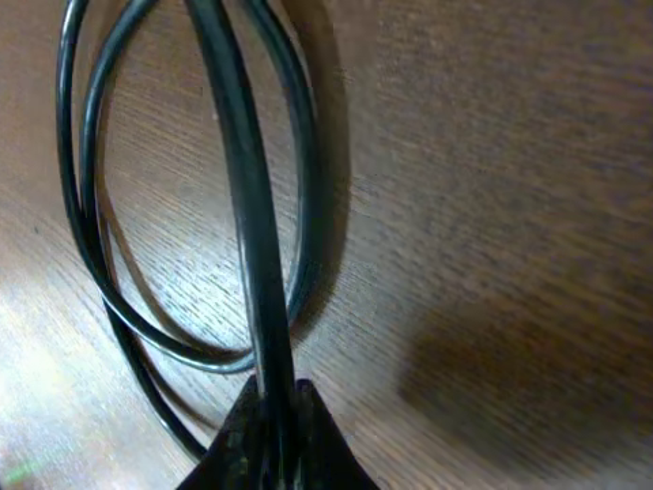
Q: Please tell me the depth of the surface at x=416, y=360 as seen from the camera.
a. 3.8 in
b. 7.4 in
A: a. 3.8 in
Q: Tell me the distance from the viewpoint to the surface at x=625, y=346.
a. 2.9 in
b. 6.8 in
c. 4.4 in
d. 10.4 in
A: a. 2.9 in
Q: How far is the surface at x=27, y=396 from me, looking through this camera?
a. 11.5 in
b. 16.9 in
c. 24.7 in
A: a. 11.5 in
